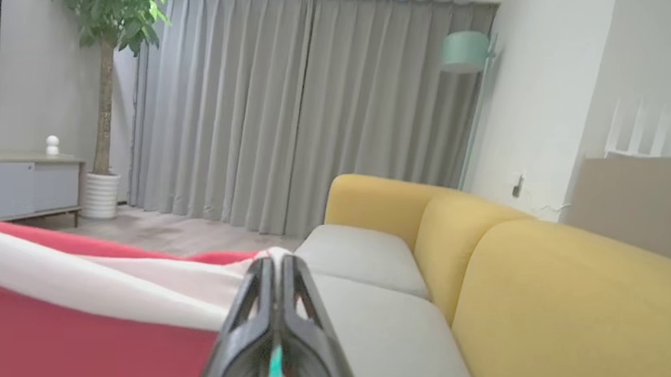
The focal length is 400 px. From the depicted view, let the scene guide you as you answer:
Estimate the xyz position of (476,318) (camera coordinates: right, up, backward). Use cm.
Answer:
(38.0, -35.5, -111.9)

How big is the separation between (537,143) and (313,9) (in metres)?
2.291

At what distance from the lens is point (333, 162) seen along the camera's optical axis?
352.0 cm

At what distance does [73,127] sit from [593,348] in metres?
3.360

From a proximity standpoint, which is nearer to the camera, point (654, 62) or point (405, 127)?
point (654, 62)

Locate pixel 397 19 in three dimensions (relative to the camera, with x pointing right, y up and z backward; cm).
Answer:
(47.3, 132.0, -345.0)

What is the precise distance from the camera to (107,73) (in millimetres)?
2966

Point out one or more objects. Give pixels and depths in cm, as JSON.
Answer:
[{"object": "potted plant", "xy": [110, 2], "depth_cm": 270.5}]

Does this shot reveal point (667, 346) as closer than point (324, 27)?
Yes

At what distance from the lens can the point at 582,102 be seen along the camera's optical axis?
61.62 inches

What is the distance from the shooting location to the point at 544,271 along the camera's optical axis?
837 millimetres

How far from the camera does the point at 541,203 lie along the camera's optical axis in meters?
1.718

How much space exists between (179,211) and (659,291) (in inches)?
141.90

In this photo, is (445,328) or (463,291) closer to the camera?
(445,328)

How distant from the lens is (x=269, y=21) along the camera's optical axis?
351.3cm

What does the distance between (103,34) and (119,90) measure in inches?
22.99

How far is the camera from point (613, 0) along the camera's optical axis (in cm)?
150.8

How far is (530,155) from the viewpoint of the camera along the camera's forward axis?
6.455ft
